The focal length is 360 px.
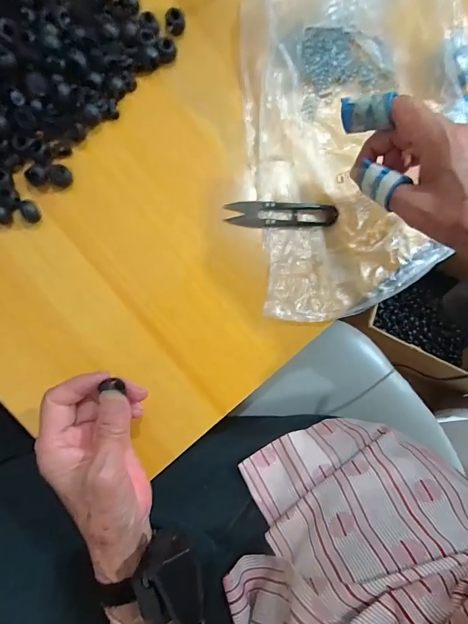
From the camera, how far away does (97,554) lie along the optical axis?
23.6 centimetres

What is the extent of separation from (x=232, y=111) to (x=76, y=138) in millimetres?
139

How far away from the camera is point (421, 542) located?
0.774 ft

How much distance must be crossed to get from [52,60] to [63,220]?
12.0 centimetres

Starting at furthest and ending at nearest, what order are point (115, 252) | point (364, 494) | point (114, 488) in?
point (115, 252) > point (364, 494) > point (114, 488)

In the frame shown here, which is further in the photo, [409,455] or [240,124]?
[240,124]

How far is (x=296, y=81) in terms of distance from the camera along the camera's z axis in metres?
0.327

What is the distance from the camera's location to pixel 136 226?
0.340 meters

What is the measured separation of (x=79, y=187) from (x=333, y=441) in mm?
326

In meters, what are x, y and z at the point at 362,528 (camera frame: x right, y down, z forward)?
(0.101, 0.171, 0.256)

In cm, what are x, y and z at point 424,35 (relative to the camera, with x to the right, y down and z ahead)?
(17.5, -24.5, 35.2)

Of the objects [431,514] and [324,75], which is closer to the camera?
[431,514]

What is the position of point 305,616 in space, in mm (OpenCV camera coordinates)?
(50, 215, 225)

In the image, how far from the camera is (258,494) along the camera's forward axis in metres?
0.316

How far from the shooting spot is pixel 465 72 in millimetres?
343

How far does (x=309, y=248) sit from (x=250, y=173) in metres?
0.087

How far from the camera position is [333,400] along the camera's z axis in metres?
0.452

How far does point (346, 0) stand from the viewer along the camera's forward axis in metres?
0.318

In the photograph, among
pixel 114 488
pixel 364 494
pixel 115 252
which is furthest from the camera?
pixel 115 252

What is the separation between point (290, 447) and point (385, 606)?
0.465 ft

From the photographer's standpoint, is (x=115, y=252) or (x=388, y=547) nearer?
(x=388, y=547)

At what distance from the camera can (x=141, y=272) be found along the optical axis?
334 mm

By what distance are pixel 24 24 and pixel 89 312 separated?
8.90 inches
